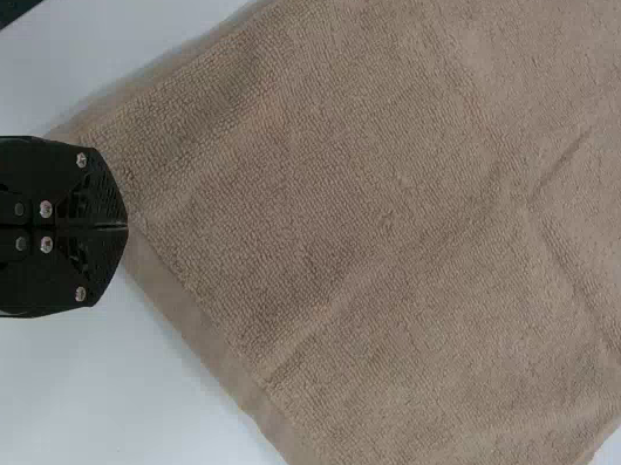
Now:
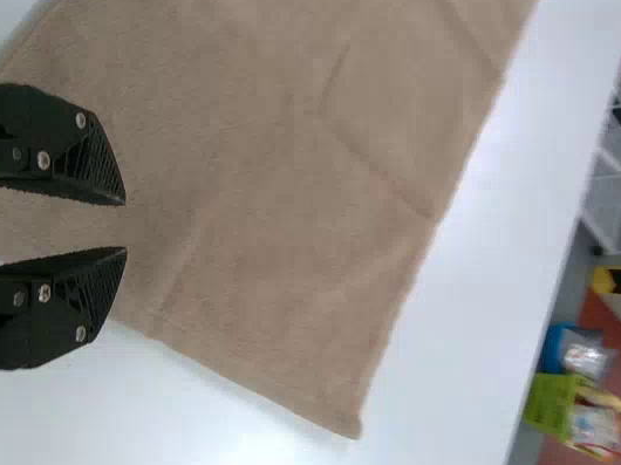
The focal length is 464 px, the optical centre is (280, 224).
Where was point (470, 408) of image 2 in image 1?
out of view
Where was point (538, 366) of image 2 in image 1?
out of view
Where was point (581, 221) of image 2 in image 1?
out of view
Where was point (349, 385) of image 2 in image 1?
out of view
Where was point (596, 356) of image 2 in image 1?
out of view
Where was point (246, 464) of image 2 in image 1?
out of view
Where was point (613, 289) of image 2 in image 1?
out of view
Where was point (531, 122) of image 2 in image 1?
out of view
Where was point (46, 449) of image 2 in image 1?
out of view
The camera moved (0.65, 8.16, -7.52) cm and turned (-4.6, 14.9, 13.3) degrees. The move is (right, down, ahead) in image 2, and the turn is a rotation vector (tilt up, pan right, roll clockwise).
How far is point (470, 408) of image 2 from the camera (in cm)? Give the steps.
Match in image 1: out of view, so can't triangulate
Depth ~ 42.8 cm
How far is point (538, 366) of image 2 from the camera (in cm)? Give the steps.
Match in image 1: out of view, so can't triangulate
Depth ~ 191.1 cm
